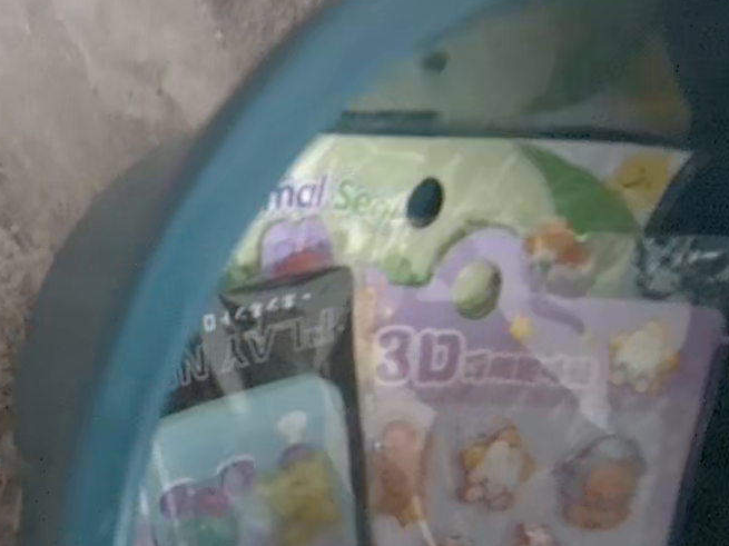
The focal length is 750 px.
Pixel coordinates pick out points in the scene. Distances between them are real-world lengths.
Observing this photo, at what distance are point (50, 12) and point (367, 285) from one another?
0.07m

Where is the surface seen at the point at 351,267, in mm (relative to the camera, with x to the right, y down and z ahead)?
(-3, -1, 133)

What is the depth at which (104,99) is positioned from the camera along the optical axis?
0.11 m

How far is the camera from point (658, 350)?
173mm

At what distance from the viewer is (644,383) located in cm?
17.3

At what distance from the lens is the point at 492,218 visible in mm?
148

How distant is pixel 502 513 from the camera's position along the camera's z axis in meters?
0.16

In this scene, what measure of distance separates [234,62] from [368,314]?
4.5 centimetres

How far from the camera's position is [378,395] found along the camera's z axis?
0.14 meters

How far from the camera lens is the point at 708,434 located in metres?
0.18

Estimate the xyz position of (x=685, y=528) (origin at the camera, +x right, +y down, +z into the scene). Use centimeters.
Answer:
(6.2, 5.1, 18.4)

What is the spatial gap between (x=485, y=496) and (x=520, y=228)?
46 millimetres

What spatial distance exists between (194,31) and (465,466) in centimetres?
8.7

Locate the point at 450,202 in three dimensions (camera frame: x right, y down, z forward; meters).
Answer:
(0.012, -0.010, 0.142)

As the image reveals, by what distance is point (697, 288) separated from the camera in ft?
0.57

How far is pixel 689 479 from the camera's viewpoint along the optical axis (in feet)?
0.60
